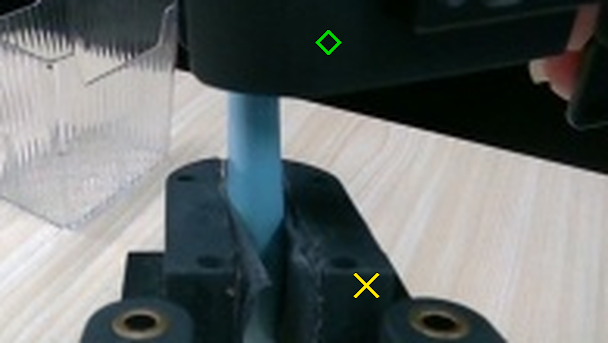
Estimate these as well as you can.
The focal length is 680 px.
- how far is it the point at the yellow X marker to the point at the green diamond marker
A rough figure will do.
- About 0.03 m.
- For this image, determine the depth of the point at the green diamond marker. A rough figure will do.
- The camera is 0.09 m from the point at the green diamond marker.
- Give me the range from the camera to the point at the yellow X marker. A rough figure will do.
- Looks like 0.08 m.
